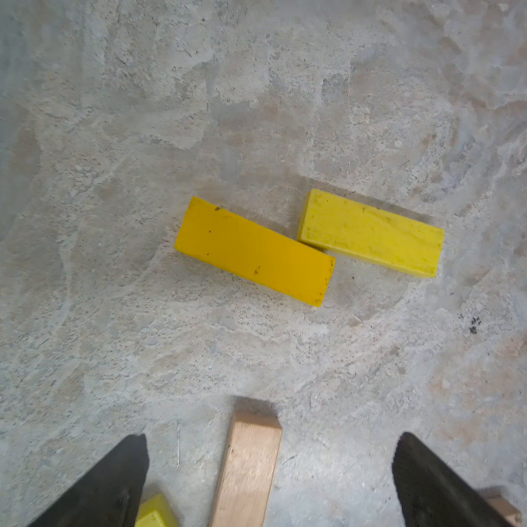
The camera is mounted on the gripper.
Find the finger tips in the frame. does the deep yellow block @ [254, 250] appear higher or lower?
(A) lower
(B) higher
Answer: (B) higher
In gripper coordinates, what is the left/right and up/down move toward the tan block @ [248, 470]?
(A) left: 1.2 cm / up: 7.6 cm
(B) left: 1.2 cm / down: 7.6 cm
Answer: (B) left: 1.2 cm / down: 7.6 cm
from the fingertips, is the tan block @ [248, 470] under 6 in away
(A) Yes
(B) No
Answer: (A) Yes
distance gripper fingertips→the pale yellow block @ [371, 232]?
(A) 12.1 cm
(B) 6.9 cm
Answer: (A) 12.1 cm
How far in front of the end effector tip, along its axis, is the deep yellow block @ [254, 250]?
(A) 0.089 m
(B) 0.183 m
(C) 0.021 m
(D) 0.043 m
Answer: (A) 0.089 m
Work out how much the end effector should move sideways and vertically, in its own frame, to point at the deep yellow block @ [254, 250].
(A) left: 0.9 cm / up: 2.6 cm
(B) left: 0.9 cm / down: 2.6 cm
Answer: (A) left: 0.9 cm / up: 2.6 cm
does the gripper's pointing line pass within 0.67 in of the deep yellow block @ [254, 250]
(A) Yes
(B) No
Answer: (B) No
